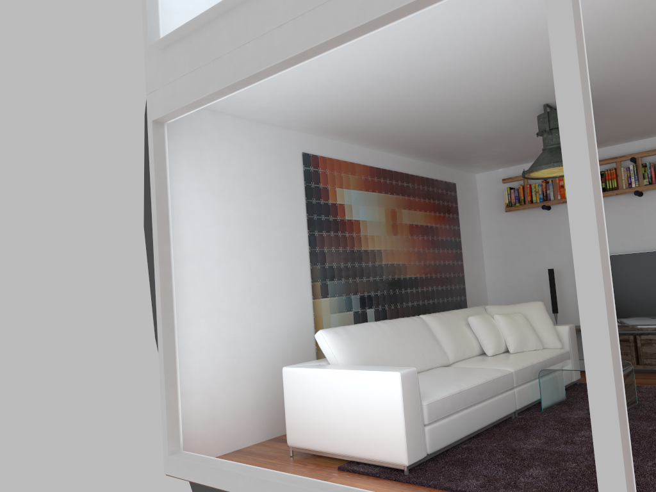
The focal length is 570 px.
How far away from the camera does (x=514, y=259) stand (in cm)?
718

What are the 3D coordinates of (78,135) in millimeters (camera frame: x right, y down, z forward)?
(-2218, -982, 5050)

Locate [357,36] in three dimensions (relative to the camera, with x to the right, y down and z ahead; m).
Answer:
(0.14, -0.97, 2.64)

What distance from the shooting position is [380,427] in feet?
10.9

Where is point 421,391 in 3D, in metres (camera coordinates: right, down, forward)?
(0.60, 0.93, 3.63)

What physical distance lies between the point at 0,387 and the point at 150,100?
2352 millimetres

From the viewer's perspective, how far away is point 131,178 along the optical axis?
5.50 metres

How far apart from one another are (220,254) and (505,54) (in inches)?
93.6

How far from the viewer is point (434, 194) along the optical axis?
21.8 feet

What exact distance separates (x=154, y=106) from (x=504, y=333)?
140 inches

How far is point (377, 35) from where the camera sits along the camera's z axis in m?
3.21

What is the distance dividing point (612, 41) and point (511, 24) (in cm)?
82

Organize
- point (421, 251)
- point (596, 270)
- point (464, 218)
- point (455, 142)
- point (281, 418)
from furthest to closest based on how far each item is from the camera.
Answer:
point (464, 218) > point (421, 251) > point (455, 142) > point (281, 418) > point (596, 270)

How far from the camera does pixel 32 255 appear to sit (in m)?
4.64

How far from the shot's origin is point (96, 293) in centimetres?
504

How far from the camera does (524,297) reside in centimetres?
709

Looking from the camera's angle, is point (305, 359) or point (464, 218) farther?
point (464, 218)

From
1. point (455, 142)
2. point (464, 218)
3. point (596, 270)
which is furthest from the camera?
point (464, 218)

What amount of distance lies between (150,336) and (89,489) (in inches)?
56.8

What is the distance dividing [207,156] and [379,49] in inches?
60.3

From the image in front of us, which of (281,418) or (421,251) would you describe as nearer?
(281,418)

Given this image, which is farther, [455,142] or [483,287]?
[483,287]

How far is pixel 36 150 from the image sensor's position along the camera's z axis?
474 centimetres
